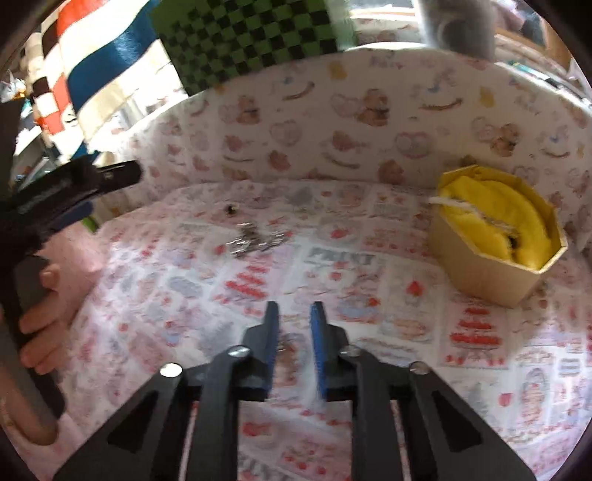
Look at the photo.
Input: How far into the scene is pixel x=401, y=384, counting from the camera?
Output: Roughly 2.4in from the viewpoint.
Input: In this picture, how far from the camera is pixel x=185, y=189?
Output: About 13.6in from the camera.
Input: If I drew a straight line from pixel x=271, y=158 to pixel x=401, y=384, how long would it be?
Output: Somewhere around 10.3in.
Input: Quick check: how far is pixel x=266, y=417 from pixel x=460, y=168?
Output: About 10.3in.
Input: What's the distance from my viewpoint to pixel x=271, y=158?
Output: About 10.2in.
